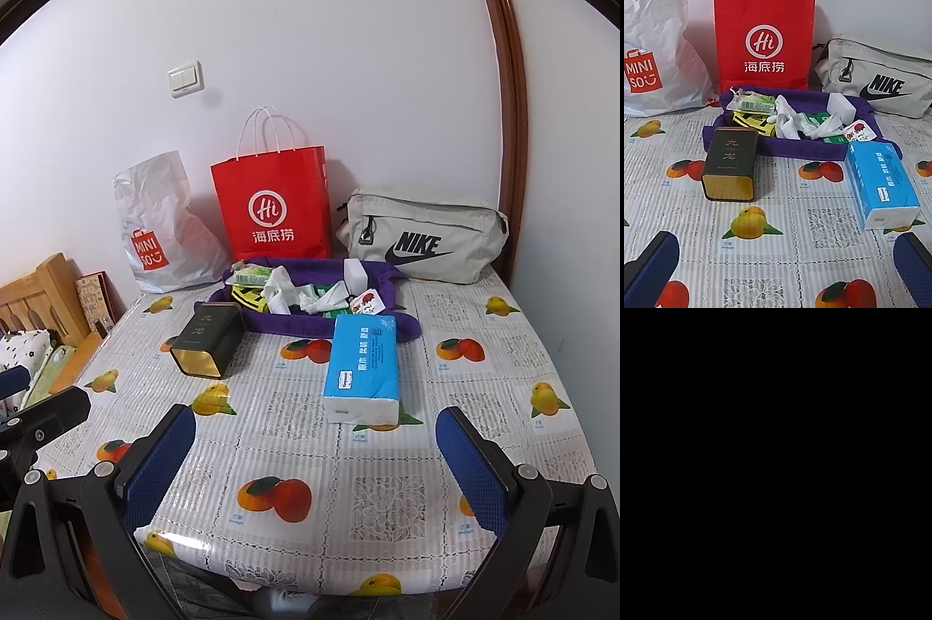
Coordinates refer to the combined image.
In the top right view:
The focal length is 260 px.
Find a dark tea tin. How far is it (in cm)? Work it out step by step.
Position in the image: (732, 167)
Edges: (705, 162), (754, 165)
Size in the image = sqrt((754 - 705)^2 + (165 - 162)^2) = 49 px
True size: about 7.7 cm
Distance = focal length * true size / size in the image = 260 * 7.7 / 49 = 40.9 cm
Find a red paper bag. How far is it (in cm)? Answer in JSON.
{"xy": [766, 36], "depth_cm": 54.6}
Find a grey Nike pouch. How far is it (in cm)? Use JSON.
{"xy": [879, 78], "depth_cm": 60.6}
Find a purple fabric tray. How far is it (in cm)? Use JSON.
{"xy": [791, 150], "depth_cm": 48.9}
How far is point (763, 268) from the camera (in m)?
0.330
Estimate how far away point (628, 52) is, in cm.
43.5
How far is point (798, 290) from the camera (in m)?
0.307
